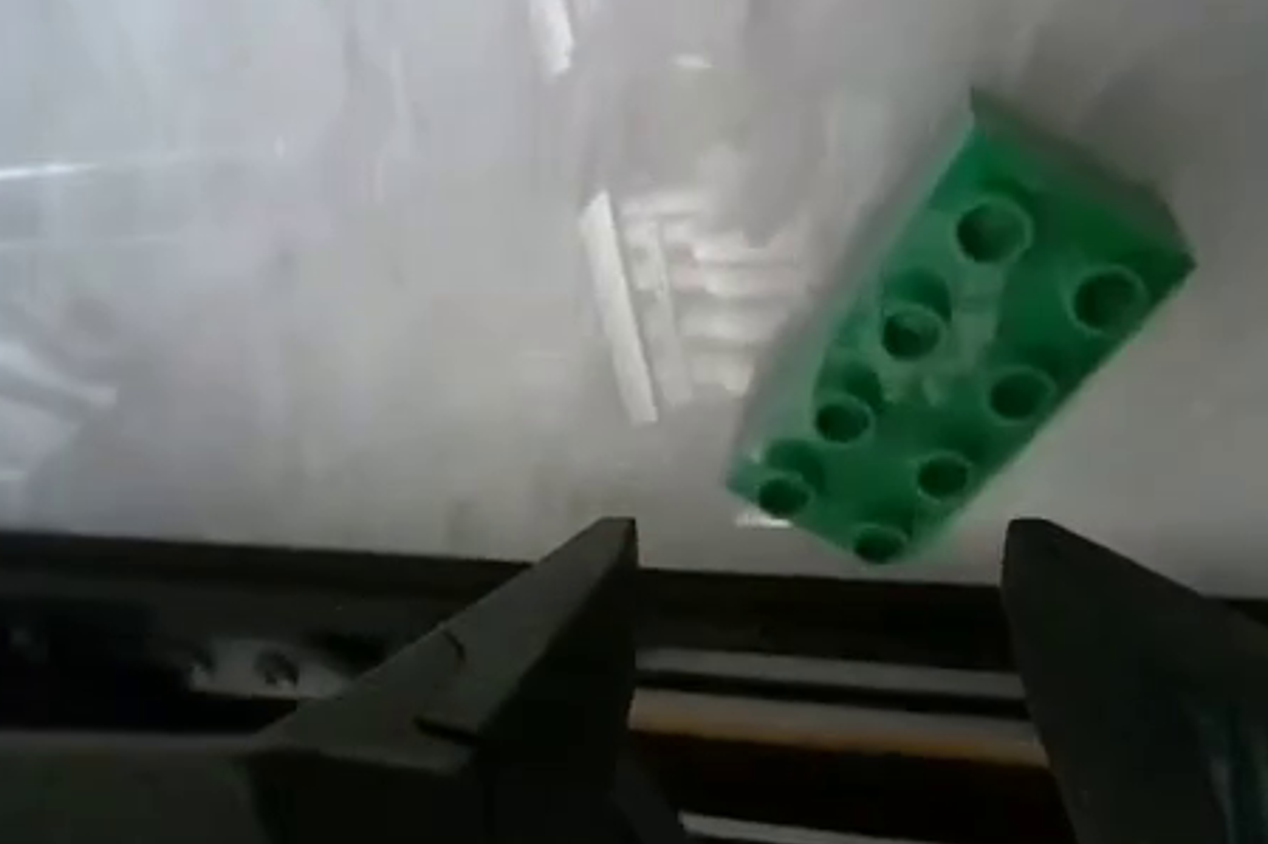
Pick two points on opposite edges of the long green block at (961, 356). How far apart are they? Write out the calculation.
Physical size: about 3.4 cm
Opposite edges: (856, 277), (1048, 421)
Size in pixels = sqrt((1048 - 856)^2 + (421 - 277)^2) = 240 px
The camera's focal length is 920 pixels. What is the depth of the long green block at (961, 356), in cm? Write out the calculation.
Distance = focal length * physical size / size in pixels = 920 * 3.4 / 240 = 13.0 cm
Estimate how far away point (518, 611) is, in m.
0.079
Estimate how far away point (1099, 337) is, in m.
0.120
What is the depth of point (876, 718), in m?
0.180
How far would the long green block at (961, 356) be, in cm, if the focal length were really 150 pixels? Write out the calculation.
Distance = focal length * physical size / size in pixels = 150 * 3.4 / 240 = 2.1 cm
